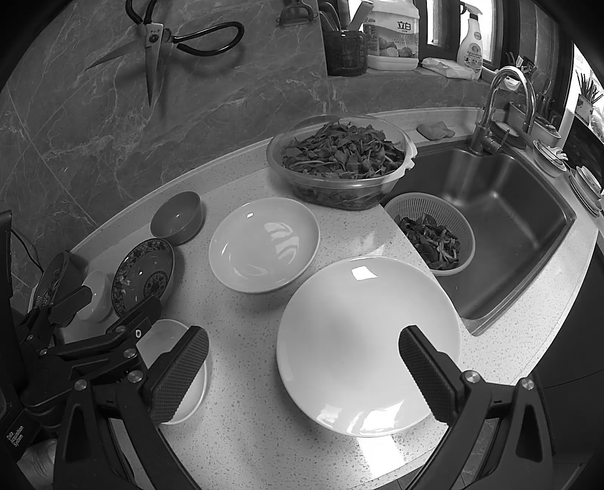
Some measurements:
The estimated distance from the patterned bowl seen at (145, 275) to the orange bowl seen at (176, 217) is 12.8 centimetres.
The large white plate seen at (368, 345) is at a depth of 25.6 centimetres.
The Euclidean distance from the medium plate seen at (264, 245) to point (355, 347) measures 19.9 centimetres.
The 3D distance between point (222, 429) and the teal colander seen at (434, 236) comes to 61.3 centimetres.
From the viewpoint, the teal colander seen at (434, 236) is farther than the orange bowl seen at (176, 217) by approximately 13.9 centimetres.
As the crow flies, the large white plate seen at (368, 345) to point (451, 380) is 20.3 centimetres.
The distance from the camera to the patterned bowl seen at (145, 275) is 34.4 centimetres.
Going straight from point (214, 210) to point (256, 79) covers 26.1 centimetres.
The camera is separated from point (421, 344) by 8.8 centimetres.
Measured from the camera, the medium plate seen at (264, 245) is 35.3 centimetres away.
